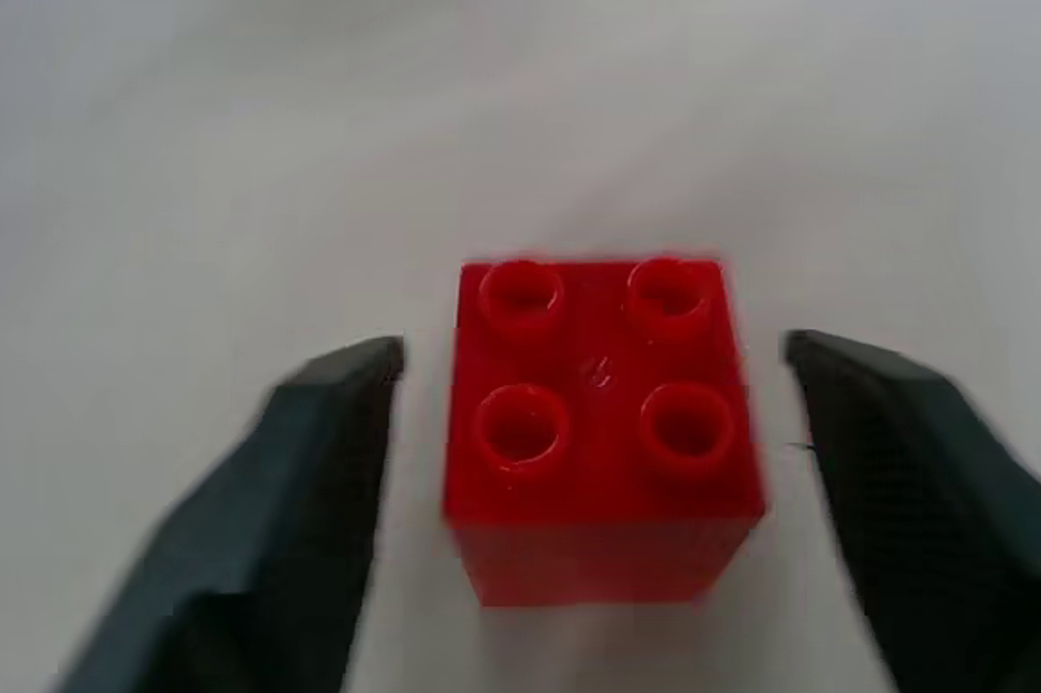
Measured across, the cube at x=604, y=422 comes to 3.3 centimeters.
